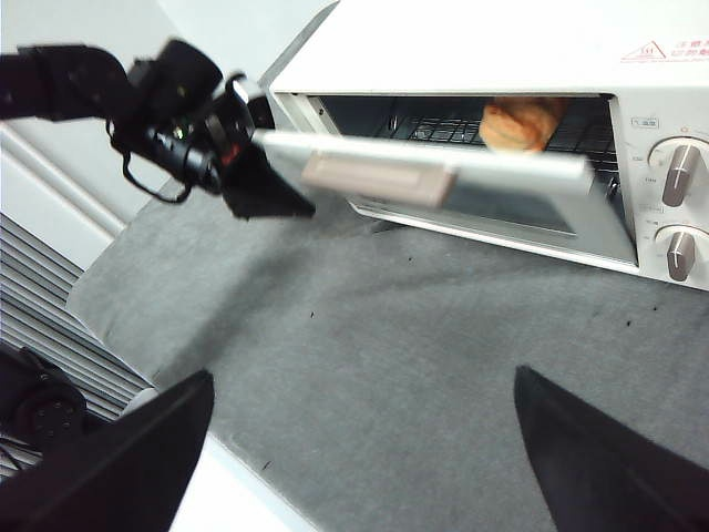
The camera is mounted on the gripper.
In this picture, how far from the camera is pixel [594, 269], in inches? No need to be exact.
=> 17 inches
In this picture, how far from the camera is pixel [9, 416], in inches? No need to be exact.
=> 18 inches
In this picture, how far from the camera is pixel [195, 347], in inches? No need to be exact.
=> 24 inches
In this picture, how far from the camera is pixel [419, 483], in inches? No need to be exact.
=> 15 inches
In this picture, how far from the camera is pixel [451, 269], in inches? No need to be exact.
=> 20 inches
